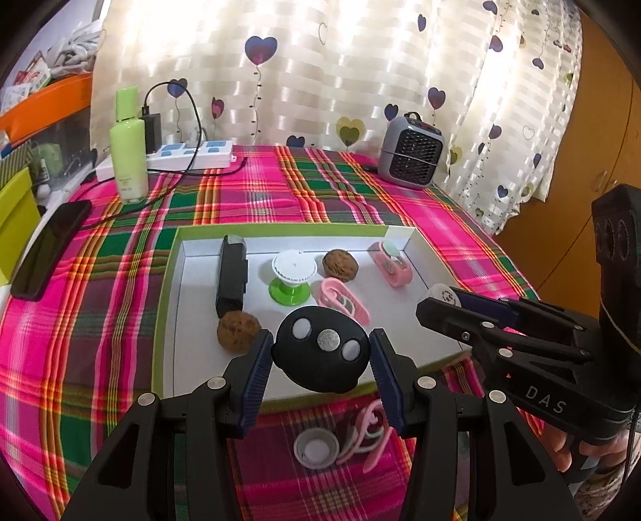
Which is at less depth: the point at (x=156, y=103) or the point at (x=486, y=292)?
=> the point at (x=486, y=292)
The point at (x=156, y=103) is how far from the point at (x=149, y=180)? Roughly is fine.
=> 23 cm
Is the point at (x=349, y=244) further away from the camera than the point at (x=302, y=352)? True or false?
=> true
Of the point at (x=149, y=180) and the point at (x=418, y=202), is the latter farther from the camera? True or false?
=> true
Please report the distance between the lens and the point at (x=115, y=193). Roughly is fine.
=> 26 cm
